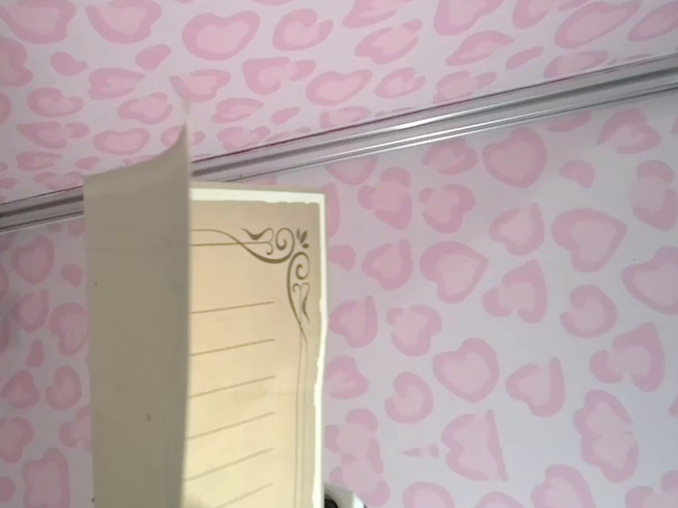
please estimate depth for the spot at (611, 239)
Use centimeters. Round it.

74cm.

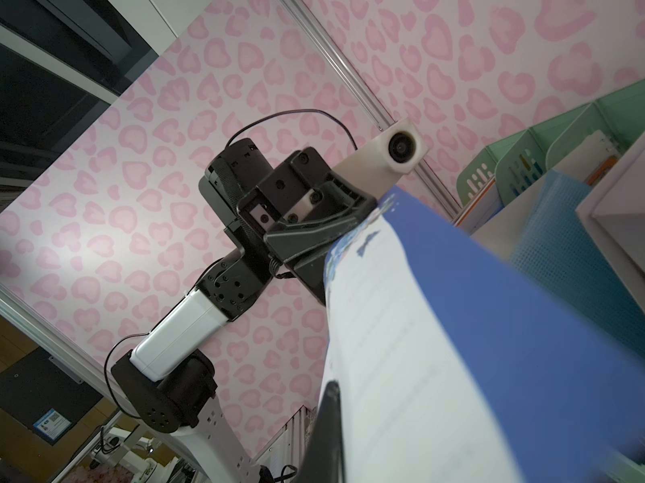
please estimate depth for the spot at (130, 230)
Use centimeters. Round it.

77cm.

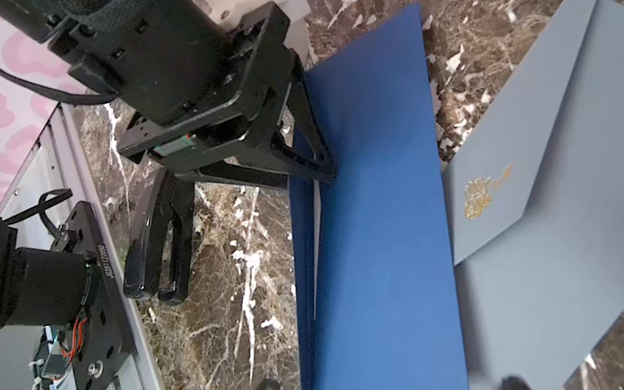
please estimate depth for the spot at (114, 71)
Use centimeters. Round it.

20cm.

